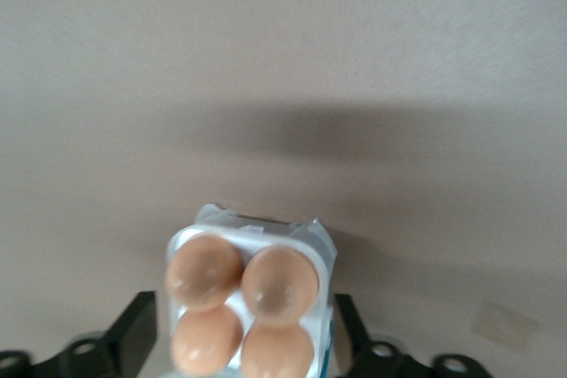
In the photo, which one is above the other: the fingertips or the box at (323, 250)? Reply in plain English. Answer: The box at (323, 250) appears above the fingertips in the photo.
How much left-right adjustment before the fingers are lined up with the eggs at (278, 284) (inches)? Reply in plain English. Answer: The lateral offset of the eggs at (278, 284) from the gripper fingertips is 0.6 inches right.
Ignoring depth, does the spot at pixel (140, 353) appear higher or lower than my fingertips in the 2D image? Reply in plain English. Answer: In the 2D image, the spot at pixel (140, 353) appears lower than the fingertips.
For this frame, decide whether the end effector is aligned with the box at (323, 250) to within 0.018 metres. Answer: No.
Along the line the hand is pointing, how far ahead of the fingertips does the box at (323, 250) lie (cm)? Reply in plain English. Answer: For the fingertips to be even with the box at (323, 250), the arm must advance 4.8 centimetres.
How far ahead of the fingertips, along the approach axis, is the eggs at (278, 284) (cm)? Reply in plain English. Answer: The forward offset of the eggs at (278, 284) from the gripper's fingertips along the tool axis is 1.9 centimetres.
